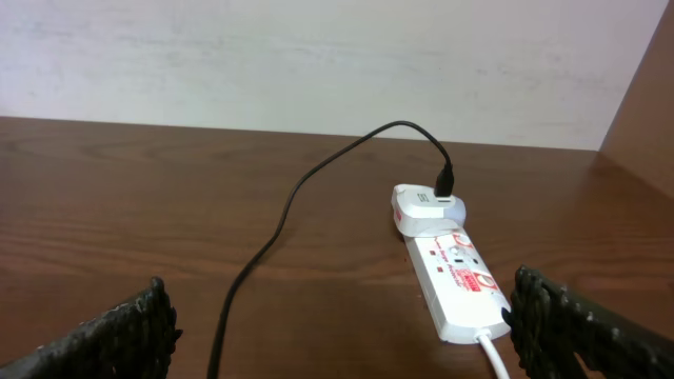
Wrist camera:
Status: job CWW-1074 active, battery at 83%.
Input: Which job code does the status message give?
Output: CWW-1074
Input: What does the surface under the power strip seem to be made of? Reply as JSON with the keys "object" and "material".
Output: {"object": "surface under the power strip", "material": "wood or wood-effect laminate"}
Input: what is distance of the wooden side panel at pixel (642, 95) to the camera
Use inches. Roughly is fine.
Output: 22 inches
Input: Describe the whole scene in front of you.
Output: You are looking at a brown wood-grain surface with a pale wall behind it and a brown panel at the right edge. On the right side of the surface is a white power strip with red markings and a white adapter at its far end, from which a black cable curves down towards the bottom of the view. Your two dark, textured gripper fingers reach in from the lower left and lower right.
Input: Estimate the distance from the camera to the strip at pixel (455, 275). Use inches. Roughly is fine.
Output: 12 inches
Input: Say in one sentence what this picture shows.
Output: A white power strip with a white adapter plugged into it sits on a brown wooden surface, with a black cable running from the adapter and dark gripper fingers at the lower edges.
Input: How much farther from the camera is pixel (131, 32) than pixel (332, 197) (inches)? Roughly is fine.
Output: 3 inches
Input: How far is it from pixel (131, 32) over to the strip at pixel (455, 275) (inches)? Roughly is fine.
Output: 22 inches
